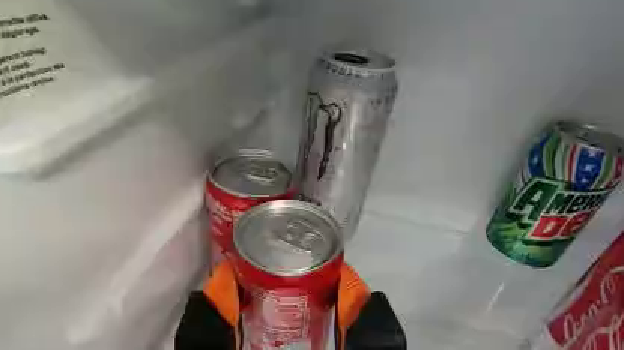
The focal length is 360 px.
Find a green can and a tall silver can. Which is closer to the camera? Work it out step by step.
Green can: at (558, 193), depth ≈ 28.6 cm
Tall silver can: at (351, 123), depth ≈ 25.4 cm
Depths: 25.4 < 28.6
Closer: tall silver can
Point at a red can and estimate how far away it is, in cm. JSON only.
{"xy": [289, 280], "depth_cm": 14.0}
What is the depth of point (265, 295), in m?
0.145
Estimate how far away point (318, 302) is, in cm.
15.3
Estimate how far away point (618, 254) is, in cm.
22.2
